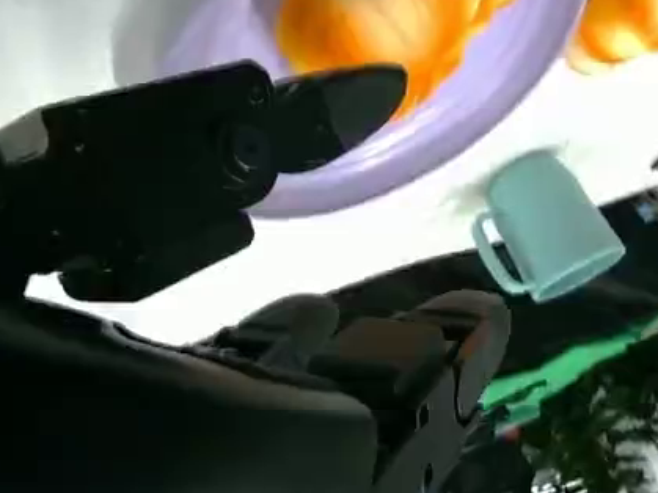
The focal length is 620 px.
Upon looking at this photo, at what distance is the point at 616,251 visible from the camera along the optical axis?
442 mm

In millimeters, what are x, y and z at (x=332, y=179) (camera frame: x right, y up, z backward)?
(3, 38, -354)

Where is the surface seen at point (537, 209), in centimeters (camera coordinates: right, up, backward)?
(15.7, 2.8, -45.1)

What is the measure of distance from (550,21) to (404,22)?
122mm

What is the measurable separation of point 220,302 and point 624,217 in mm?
794

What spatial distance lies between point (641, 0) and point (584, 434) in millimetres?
3809

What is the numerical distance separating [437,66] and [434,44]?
0.019 meters

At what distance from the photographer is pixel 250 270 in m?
0.443

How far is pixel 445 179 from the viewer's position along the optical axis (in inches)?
17.30

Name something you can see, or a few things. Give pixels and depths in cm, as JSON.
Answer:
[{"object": "plate", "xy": [515, 57], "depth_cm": 31.6}]

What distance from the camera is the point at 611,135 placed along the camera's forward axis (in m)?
0.495

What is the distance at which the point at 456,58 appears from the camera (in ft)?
0.813

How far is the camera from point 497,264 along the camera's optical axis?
0.454 metres

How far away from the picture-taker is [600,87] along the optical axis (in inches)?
16.15

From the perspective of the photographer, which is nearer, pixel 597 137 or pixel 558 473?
pixel 597 137

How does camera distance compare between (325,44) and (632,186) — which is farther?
(632,186)

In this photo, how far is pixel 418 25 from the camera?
0.211m
